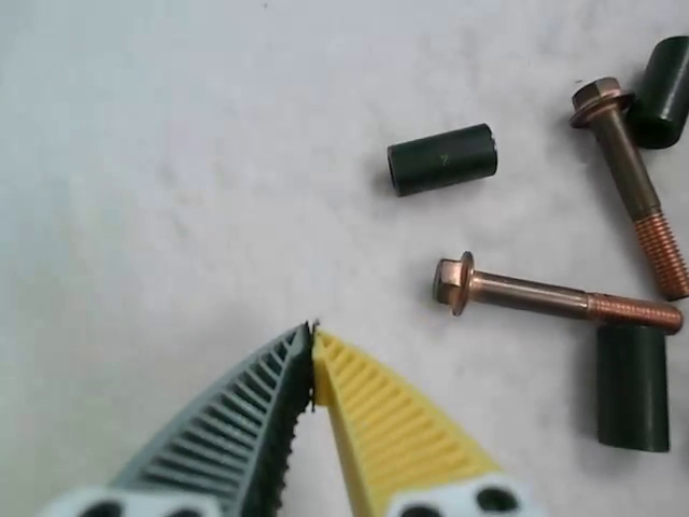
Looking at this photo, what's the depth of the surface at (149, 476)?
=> 8 centimetres from the camera.
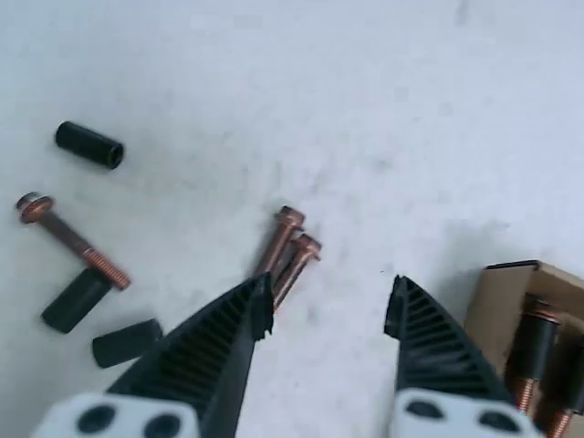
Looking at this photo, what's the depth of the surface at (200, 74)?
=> 26 centimetres from the camera.
